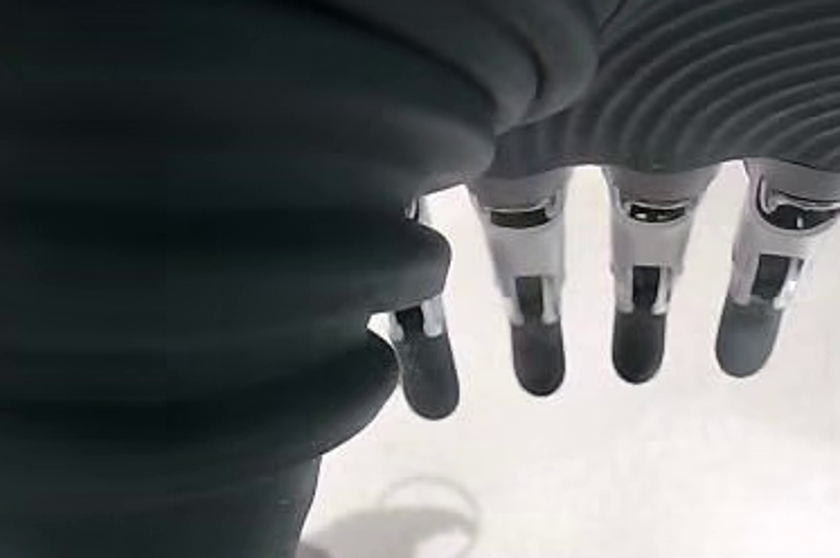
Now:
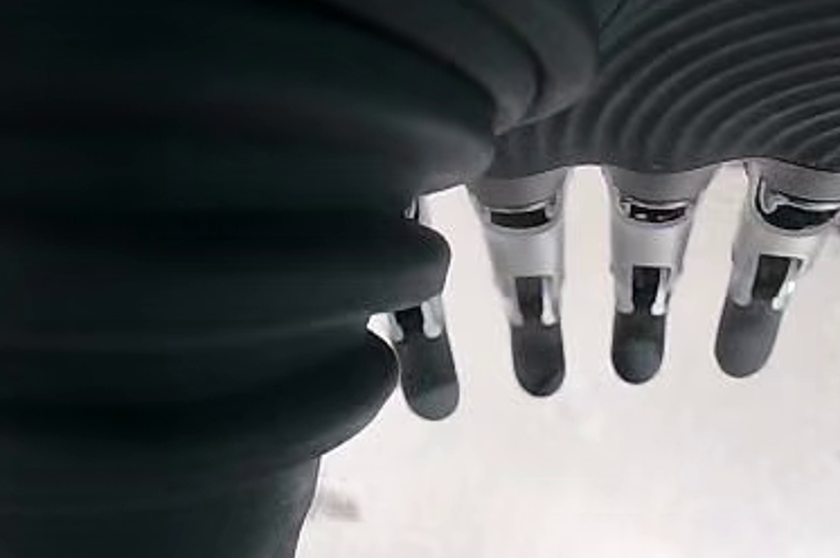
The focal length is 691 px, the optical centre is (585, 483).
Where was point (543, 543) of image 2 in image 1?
[712, 540]
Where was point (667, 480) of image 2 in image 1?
[826, 465]
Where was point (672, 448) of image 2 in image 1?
[826, 433]
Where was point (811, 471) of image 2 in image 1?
out of view
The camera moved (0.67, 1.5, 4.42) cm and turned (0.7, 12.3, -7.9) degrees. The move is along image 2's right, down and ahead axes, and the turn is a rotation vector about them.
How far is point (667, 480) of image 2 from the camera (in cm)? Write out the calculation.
In image 1: (826, 465)
Lens distortion: small
Corrected for the turn = (826, 465) rotated by (-0.7, -12.3, 7.9) degrees = (669, 496)
Shift in y = 496 - 480 = 16 px
Pixels from centre = 496 - 483 = 13 px
Depth = (focal length * move down - pixels from centre * move ahead) / shift = (691 * 1.5 - 13 * 4.42) / 16 = (1036.5 - 57.46) / 16 = 979.04 / 16 = 61.2 cm
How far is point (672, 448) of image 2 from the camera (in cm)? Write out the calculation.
In image 1: (826, 433)
Lens distortion: small
Corrected for the turn = (826, 433) rotated by (-0.7, -12.3, 7.9) degrees = (673, 466)
Shift in y = 466 - 448 = 18 px
Pixels from centre = 466 - 483 = -17 px
Depth = (focal length * move down - pixels from centre * move ahead) / shift = (691 * 1.5 - (-17) * 4.42) / 18 = (1036.5 - (-75.14)) / 18 = 1111.64 / 18 = 61.8 cm
